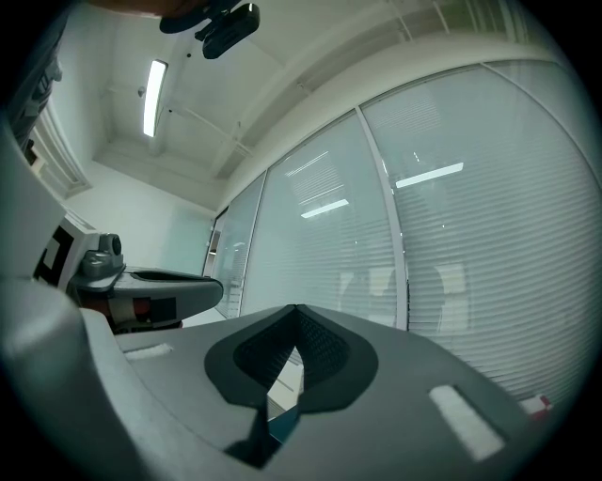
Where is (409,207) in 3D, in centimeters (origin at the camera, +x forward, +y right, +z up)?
(43.1, 38.7, 10.8)

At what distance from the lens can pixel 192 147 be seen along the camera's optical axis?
6.635 ft

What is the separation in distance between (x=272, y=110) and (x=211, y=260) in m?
2.67

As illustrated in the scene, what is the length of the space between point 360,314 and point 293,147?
1316mm

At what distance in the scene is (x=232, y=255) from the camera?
135.6cm

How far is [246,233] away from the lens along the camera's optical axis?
4.140ft

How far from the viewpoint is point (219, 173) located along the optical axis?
273.6 cm

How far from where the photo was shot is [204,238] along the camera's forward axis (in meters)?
2.37

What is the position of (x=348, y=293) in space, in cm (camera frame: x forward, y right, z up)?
(50.3, 17.8, -21.4)

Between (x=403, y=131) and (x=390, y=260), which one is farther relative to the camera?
(x=403, y=131)

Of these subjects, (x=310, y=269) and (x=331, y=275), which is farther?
(x=310, y=269)

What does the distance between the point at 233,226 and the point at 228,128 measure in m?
1.68

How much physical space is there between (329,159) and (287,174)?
1.352 ft

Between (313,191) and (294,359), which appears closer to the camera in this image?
(294,359)

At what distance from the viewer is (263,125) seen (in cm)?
185.8

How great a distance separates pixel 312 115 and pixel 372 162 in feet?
3.34

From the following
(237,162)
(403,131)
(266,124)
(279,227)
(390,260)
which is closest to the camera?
(390,260)

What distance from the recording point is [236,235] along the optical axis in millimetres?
1434

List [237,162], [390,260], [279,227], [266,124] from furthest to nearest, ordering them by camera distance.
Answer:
[237,162]
[266,124]
[279,227]
[390,260]

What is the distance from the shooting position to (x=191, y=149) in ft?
6.80

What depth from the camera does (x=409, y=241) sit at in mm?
406

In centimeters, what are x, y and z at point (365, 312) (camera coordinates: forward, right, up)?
(43.8, 22.3, -26.3)

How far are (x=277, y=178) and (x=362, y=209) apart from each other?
2.862ft
